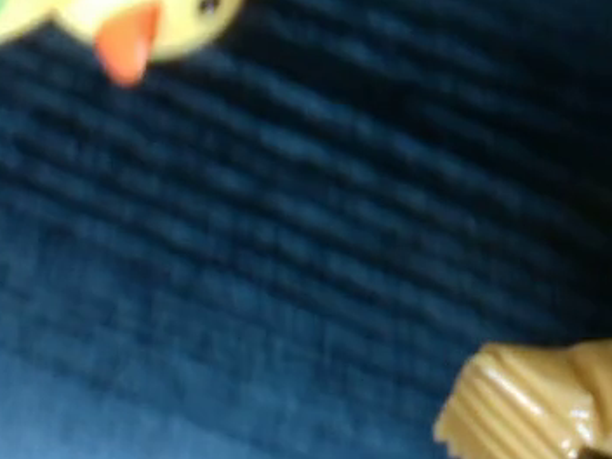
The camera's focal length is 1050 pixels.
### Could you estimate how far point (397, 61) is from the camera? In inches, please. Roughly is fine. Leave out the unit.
7

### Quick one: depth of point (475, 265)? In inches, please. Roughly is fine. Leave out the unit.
7

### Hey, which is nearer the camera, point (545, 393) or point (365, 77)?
point (545, 393)

